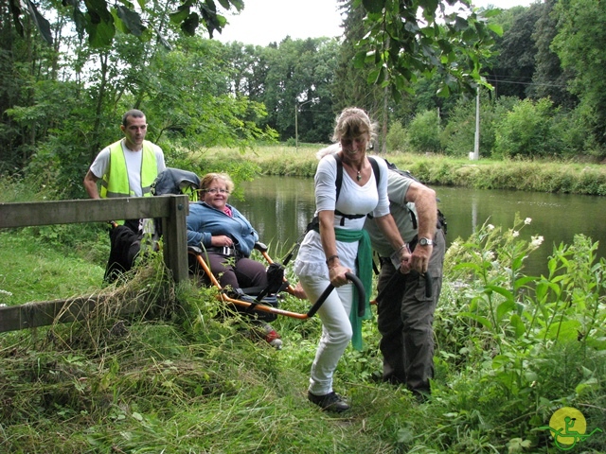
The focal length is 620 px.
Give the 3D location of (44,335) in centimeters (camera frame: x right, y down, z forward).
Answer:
(-141, 59, 337)

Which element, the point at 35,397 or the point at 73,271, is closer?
the point at 35,397

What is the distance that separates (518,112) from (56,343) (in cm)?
4066

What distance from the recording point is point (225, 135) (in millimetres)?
11156

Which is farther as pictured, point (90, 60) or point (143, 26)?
point (90, 60)

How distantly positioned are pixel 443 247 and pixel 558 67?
191 ft

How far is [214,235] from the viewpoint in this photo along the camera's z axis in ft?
16.6

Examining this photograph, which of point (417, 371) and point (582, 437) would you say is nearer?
point (582, 437)

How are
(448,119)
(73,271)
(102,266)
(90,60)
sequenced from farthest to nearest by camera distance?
(448,119) > (90,60) > (102,266) > (73,271)

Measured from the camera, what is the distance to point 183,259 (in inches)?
151

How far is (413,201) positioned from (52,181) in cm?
824

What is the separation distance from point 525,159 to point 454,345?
32803mm

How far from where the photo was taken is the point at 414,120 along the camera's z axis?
5250 cm

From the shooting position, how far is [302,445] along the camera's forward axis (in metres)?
2.98

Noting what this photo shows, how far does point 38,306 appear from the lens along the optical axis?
3.30m

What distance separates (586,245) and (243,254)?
2728mm

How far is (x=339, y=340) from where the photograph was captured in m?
3.59

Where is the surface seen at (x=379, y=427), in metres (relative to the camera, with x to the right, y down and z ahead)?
(0.42, 1.12, 3.44)

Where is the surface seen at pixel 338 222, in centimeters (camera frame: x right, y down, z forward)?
(21, -3, 364)

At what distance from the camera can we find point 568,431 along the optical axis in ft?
8.89

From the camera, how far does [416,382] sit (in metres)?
3.90

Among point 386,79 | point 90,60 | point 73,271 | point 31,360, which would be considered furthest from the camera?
point 90,60

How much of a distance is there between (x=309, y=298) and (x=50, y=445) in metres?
1.64
